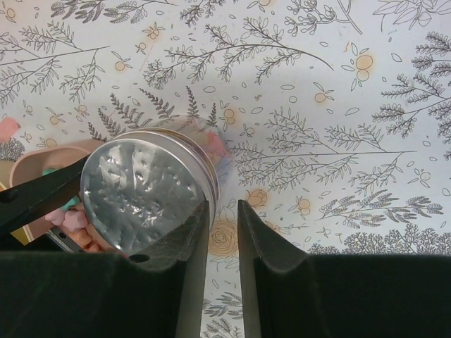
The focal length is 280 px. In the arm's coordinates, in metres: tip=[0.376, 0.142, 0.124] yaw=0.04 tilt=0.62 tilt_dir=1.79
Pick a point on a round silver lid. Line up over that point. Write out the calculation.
Round silver lid: pixel (139, 191)
Where the gripper would land: (240, 161)
Error right in the picture ~ -0.051 m
Error up in the picture ~ 0.004 m
Picture right, in the arm's axes = (cos(yaw), sin(yaw)) = (cos(0.04), sin(0.04)) = (0.999, 0.040)
Picture up, in the arm's axes = (-sin(yaw), cos(yaw)) = (-0.040, 0.999)
Move = error right * picture right + error up * picture up = -0.051 * (0.999, 0.040) + 0.004 * (-0.040, 0.999) = (-0.051, 0.002) m
New position = tip + move = (0.376, 0.142) + (-0.051, 0.002) = (0.325, 0.144) m
Distance to move = sqrt((-0.051)**2 + 0.002**2) = 0.051 m
Lined up already (within 0.02 m)? 0.051 >= 0.02, so no
